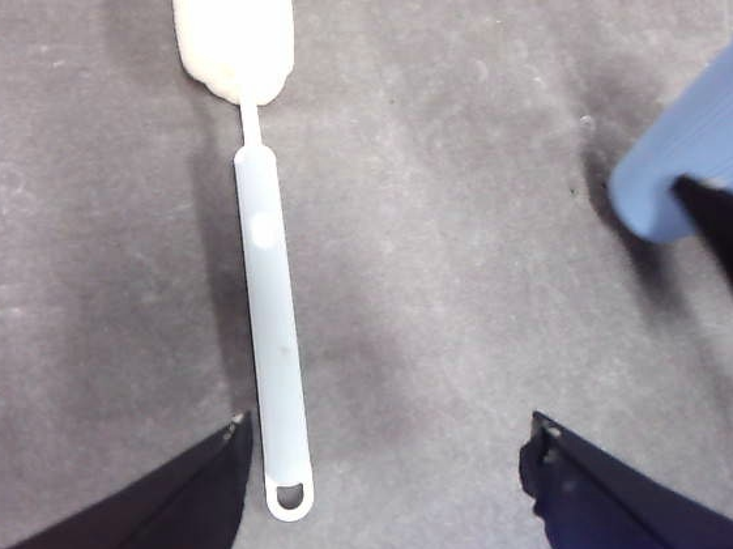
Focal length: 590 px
> which way to nudge the arm for the brush near (275, 340), left or right
Format: JSON
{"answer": "left"}
> Tell me the horizontal and vertical moves to align the end effector with the cup near (721, 130). Answer in inches. Format: JSON Count left and up as positive.
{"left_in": -5.8, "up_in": 2.2}
> Looking down the gripper's axis, how far ahead of the tips is the cup near (721, 130) in inches? Format: JSON
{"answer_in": 6.5}
> What's the z-distance of the brush near (275, 340) from the camera in inches? Format: JSON
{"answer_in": 10.0}
